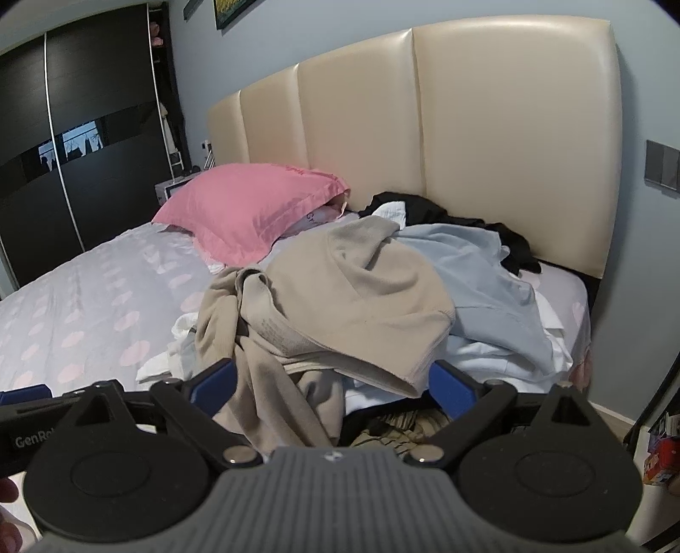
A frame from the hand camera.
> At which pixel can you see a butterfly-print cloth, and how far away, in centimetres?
There isn't a butterfly-print cloth in this view.
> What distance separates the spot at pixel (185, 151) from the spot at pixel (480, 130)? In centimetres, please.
254.2 centimeters.
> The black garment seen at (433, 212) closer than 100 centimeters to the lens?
Yes.
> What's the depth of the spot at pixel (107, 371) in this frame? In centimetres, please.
47.0 centimeters.
